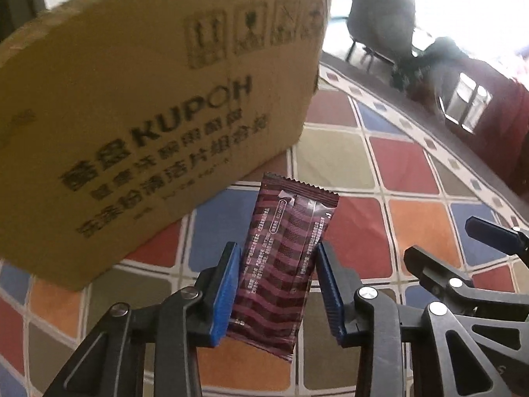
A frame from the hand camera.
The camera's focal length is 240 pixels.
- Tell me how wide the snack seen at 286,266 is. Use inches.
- 1.4 inches wide.
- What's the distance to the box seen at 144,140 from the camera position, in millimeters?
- Its depth is about 94 millimeters.
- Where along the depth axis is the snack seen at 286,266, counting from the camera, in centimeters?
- Estimated at 11.2 centimeters.
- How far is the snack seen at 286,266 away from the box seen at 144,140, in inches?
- Roughly 3.5 inches in a straight line.
